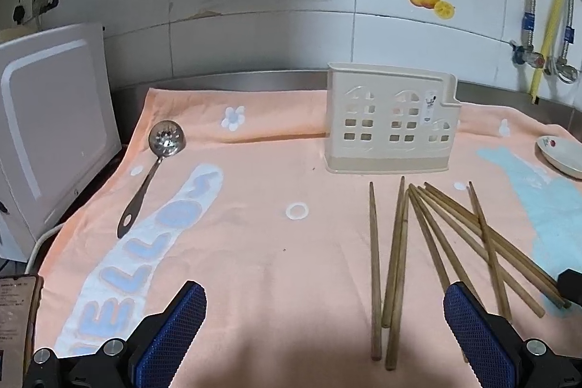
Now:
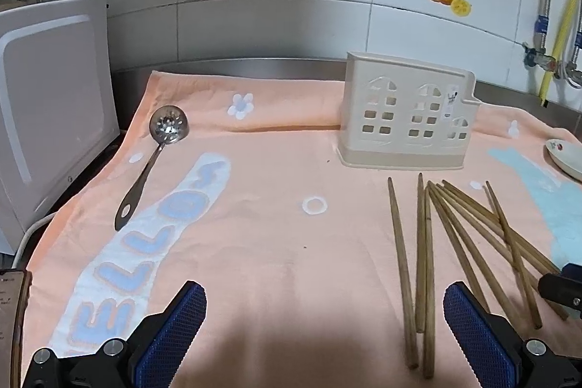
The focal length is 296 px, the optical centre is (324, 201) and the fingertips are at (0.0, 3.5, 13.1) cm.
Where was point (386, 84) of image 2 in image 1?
[364, 93]
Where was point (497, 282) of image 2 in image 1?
[469, 281]
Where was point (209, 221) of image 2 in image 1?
[201, 227]
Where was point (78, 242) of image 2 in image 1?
[84, 250]
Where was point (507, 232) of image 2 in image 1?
[485, 232]
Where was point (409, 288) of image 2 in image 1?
[379, 286]
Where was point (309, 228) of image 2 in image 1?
[291, 233]
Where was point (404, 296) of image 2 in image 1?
[374, 294]
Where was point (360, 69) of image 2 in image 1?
[338, 80]
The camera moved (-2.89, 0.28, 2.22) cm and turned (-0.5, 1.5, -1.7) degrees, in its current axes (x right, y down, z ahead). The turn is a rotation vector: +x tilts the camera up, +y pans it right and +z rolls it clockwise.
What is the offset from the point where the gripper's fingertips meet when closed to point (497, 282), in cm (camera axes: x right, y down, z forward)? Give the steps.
Same point in image 1: (469, 281)
Lens distortion: too large to triangulate
Depth by eye ~ 22.4 cm
Right of the camera ~ 15.3 cm
Down from the camera ~ 7.2 cm
Offset = (right, down, depth) - fingertips = (15.3, 7.2, 22.4) - (0.0, 3.5, 13.1) = (15.3, 3.7, 9.3) cm
Would the fingertips close on that exact spot? no
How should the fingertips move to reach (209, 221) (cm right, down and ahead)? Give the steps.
Same point in image 1: (201, 227)
Lens distortion: too large to triangulate
Depth by eye ~ 26.9 cm
Right of the camera ~ -11.1 cm
Down from the camera ~ 1.9 cm
Offset = (right, down, depth) - fingertips = (-11.1, 1.9, 26.9) - (0.0, 3.5, 13.1) = (-11.1, -1.6, 13.8) cm
Would the fingertips close on that exact spot? no
